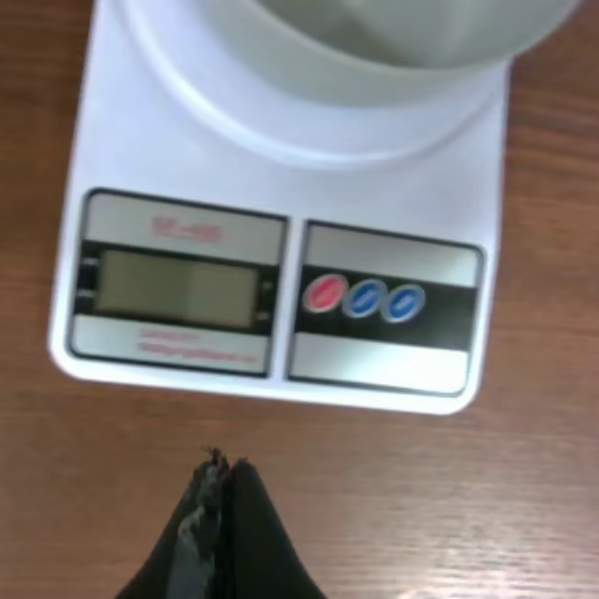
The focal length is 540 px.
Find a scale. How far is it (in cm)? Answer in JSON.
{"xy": [278, 243], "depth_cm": 18.6}
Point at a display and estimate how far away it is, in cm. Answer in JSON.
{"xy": [193, 292], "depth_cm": 18.2}
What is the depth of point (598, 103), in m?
0.24
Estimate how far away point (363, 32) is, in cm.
17.7
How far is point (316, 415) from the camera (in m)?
0.20
